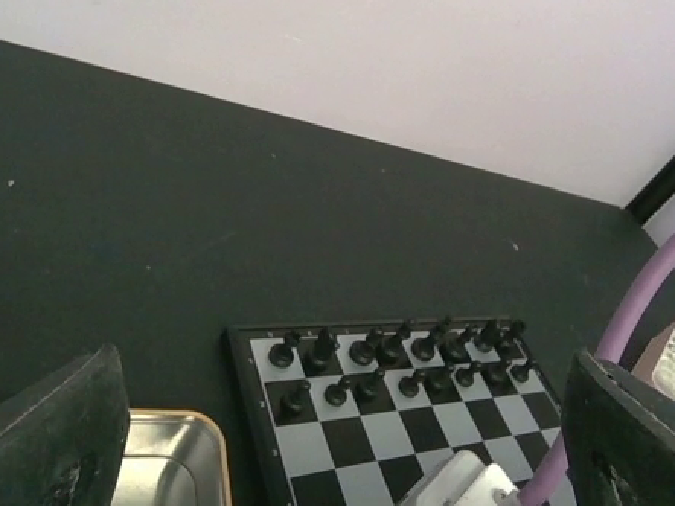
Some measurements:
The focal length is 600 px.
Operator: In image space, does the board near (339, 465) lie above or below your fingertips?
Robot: below
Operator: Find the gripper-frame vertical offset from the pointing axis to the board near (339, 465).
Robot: down by 246mm
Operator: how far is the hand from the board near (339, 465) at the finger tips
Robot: 308mm
